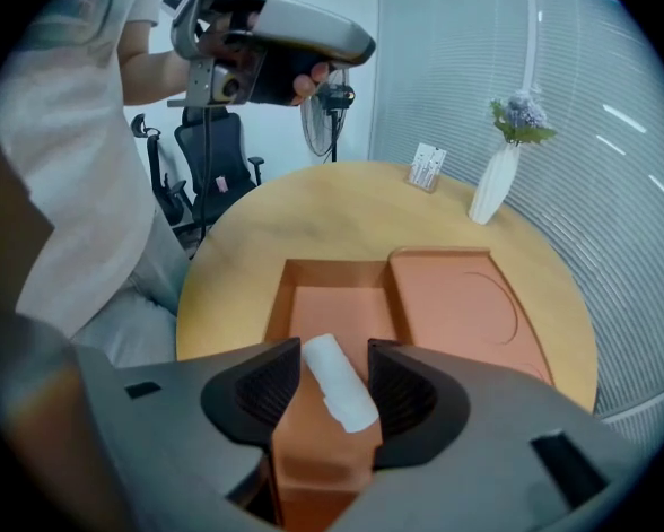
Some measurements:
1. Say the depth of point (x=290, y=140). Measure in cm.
Point (x=290, y=140) sits about 124.9 cm away.
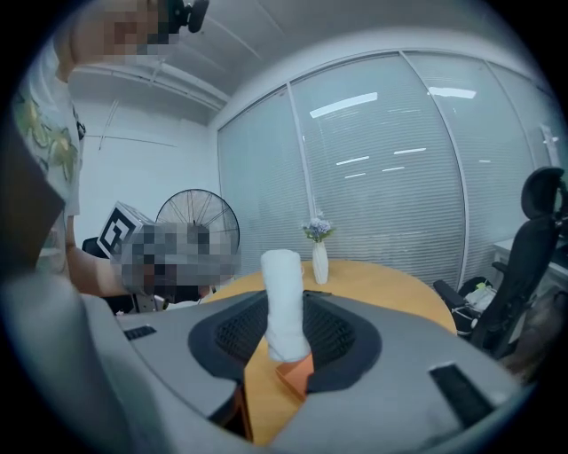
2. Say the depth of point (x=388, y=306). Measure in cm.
Point (x=388, y=306) sits about 36.2 cm away.
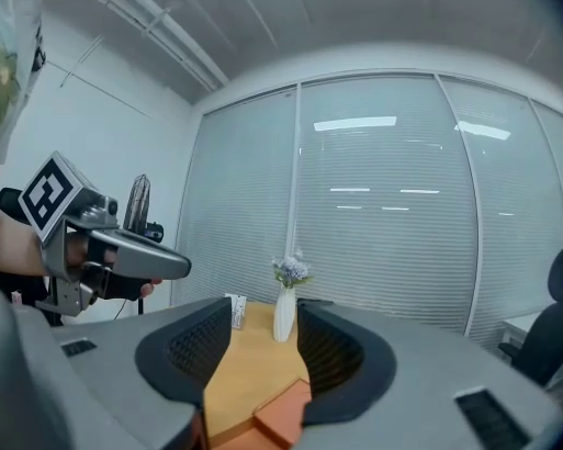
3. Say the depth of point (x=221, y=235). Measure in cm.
Point (x=221, y=235) sits about 123.7 cm away.
